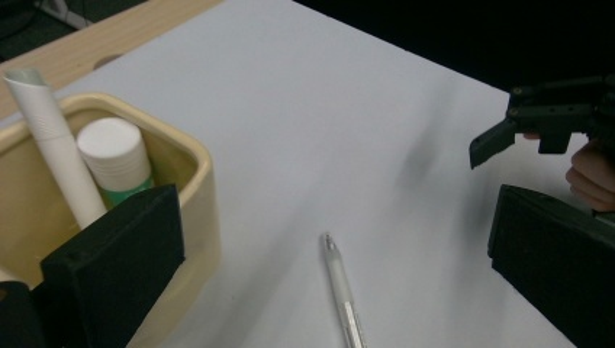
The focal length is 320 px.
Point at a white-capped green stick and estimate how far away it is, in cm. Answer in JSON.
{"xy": [115, 155], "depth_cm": 13.7}
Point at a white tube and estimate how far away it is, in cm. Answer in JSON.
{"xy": [51, 145], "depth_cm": 12.9}
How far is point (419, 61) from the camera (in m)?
0.42
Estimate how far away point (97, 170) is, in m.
0.14
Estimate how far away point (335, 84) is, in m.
0.36
